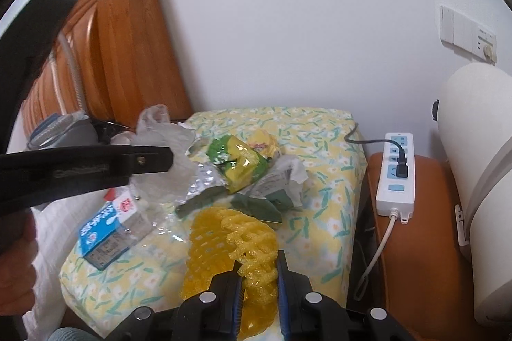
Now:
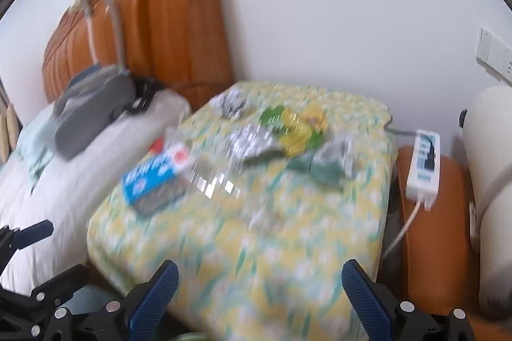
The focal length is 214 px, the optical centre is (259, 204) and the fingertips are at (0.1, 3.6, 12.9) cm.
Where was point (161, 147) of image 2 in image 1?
[113, 195]
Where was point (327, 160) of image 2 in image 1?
[267, 192]
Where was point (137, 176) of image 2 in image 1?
[91, 226]
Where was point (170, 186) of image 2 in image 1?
[119, 235]
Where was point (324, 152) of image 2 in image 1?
[264, 183]
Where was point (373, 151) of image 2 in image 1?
[332, 168]
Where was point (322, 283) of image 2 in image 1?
[267, 334]
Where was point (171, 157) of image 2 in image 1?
[118, 204]
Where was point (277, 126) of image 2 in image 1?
[223, 158]
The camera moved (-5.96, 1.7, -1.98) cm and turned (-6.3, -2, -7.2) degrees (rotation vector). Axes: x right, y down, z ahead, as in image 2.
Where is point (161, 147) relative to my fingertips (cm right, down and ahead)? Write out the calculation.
In image 1: (113, 195)
Lens distortion: too large to triangulate
Depth by eye: about 30.5 cm
Right of the camera: about -15.6 cm
Down from the camera: about -9.1 cm
Offset = (right, down, depth) - fingertips = (-15.6, -9.1, 30.5) - (0.1, 3.6, 12.9) = (-15.7, -12.7, 17.6) cm
If I closed now, would that point be between the fingertips? no
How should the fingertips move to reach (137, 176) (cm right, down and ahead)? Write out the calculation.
In image 1: (91, 226)
Lens distortion: too large to triangulate
Depth by eye: about 24.9 cm
Right of the camera: about -16.2 cm
Down from the camera: about -3.8 cm
Offset = (right, down, depth) - fingertips = (-16.2, -3.8, 24.9) - (0.1, 3.6, 12.9) = (-16.3, -7.4, 12.0) cm
If I closed now, would that point be between the fingertips? no
